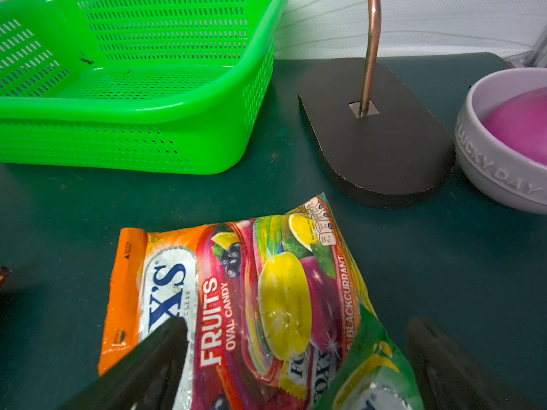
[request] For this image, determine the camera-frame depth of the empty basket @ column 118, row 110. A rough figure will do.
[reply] about 170 mm
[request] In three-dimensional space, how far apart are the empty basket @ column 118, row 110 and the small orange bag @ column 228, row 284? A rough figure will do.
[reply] about 139 mm
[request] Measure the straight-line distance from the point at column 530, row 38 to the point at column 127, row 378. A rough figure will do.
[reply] about 525 mm
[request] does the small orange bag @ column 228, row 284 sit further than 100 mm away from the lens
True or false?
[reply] true
